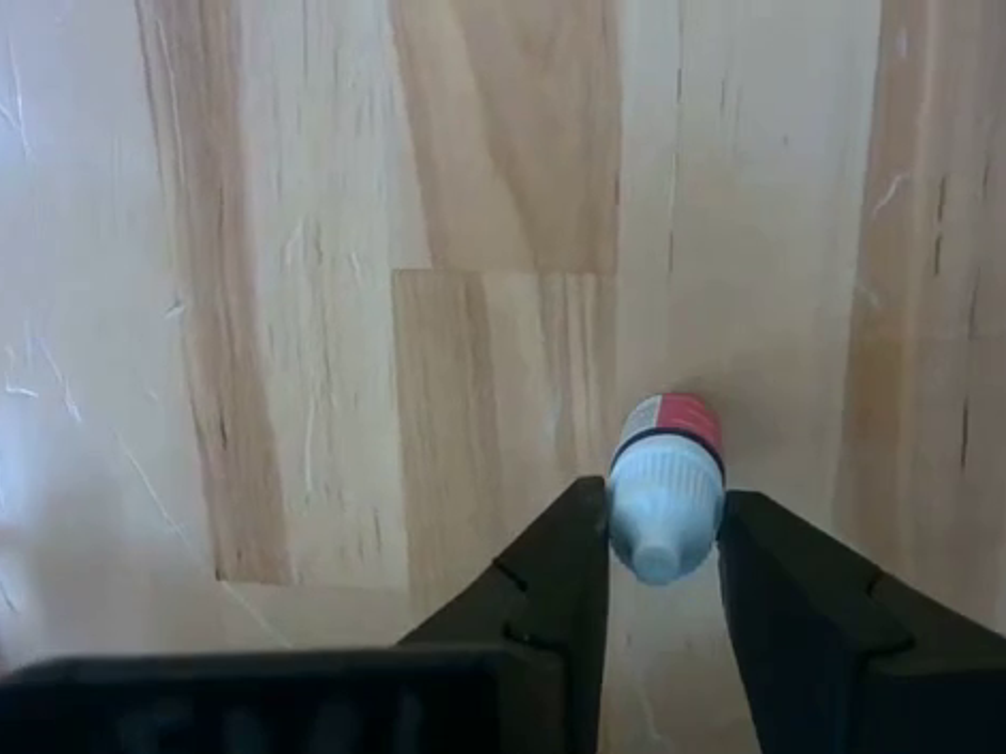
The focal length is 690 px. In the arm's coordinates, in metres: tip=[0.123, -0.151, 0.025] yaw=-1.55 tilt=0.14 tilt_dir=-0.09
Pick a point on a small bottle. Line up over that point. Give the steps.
Small bottle: at (663, 488)
Going straight down, the gripper lands at: (671, 512)
Error right in the image: about -0.002 m
Error up in the image: about 0.007 m
Image right, in the arm's axes = (cos(yaw), sin(yaw)) = (cos(-1.55), sin(-1.55)) = (0.021, -1.000)
Image up, in the arm's axes = (-sin(yaw), cos(yaw)) = (1.000, 0.021)
Move = error right * image right + error up * image up = -0.002 * (0.021, -1.000) + 0.007 * (1.000, 0.021) = (0.007, 0.002) m
Target = tip + move = (0.123, -0.151) + (0.007, 0.002) = (0.130, -0.149) m
Length of the move = sqrt(0.007^2 + 0.002^2) = 0.007 m
Lined up before the move (within 0.02 m)? 0.007 < 0.02, so yes
